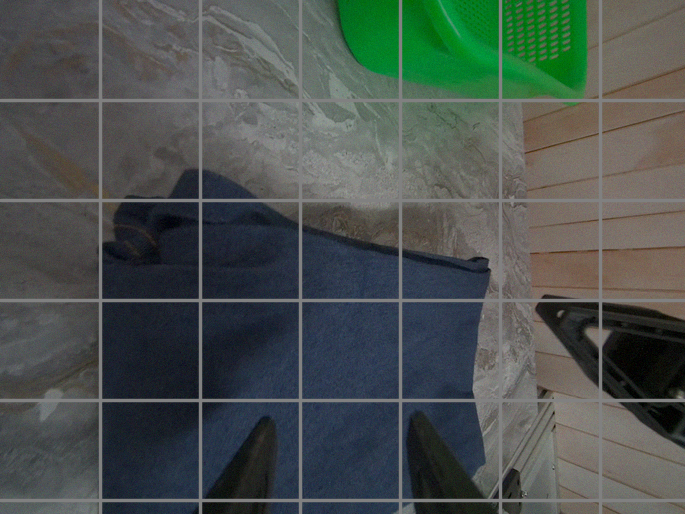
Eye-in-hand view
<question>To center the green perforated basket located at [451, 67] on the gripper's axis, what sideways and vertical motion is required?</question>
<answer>Right: 9.2 centimetres, up: 11.8 centimetres.</answer>
